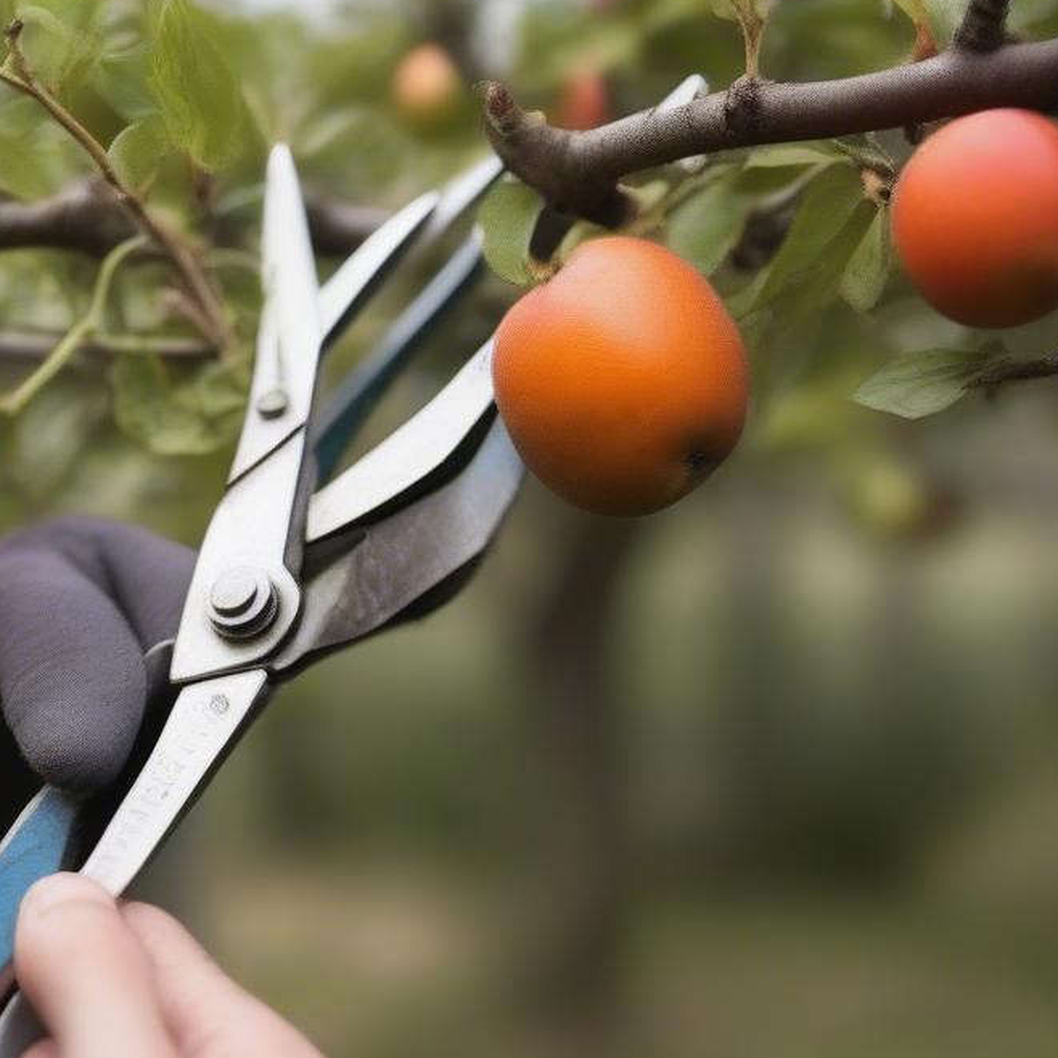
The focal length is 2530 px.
Estimate depth: the pruning shears seen at (219, 656).

0.493 m

Judging by depth only, is the ripe orange fruit seen at (621, 377) nearer to the viewer than the metal blade of shears seen at (261, 462)? Reply YES or NO.

YES

how far apart the metal blade of shears seen at (261, 462) and the pruning shears seen at (219, 656)

0.046 m

Please report the distance between the lens and the spot at pixel (1050, 188).

0.423 m

Between the spot at pixel (1050, 188) and the ripe orange fruit seen at (621, 377), what's the distance?

0.078 m

